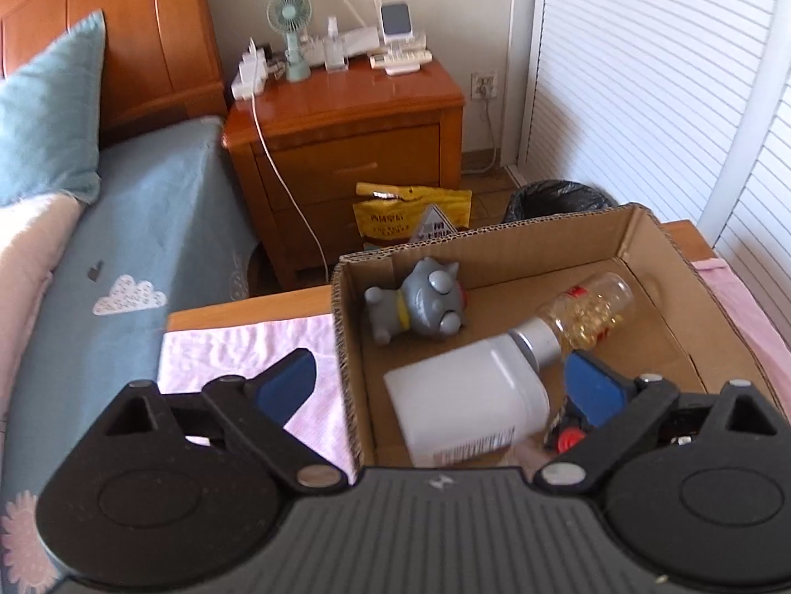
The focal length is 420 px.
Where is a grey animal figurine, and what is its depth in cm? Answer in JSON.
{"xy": [428, 302], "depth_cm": 27.6}
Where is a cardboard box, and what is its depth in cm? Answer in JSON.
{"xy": [679, 334], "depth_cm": 28.8}
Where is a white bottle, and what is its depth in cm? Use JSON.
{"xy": [465, 402], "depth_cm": 22.1}
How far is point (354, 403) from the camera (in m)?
0.213
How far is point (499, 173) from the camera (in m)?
1.418
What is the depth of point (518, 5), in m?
1.019
